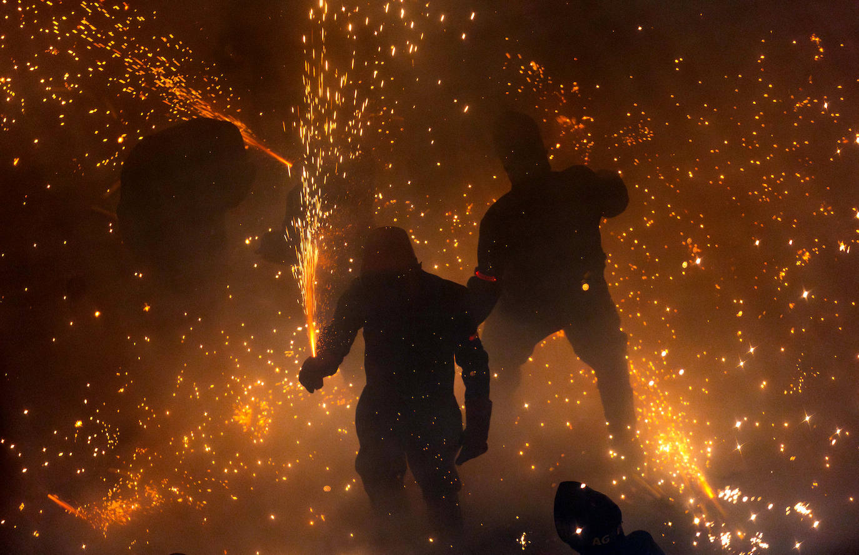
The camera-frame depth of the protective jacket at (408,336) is seven feet.
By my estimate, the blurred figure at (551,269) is seven feet from the camera.
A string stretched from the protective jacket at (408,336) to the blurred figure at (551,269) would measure two feet.
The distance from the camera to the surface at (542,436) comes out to seven feet.
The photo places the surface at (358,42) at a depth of seven feet.
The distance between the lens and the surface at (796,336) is eight feet.
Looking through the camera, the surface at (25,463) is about seven feet away.
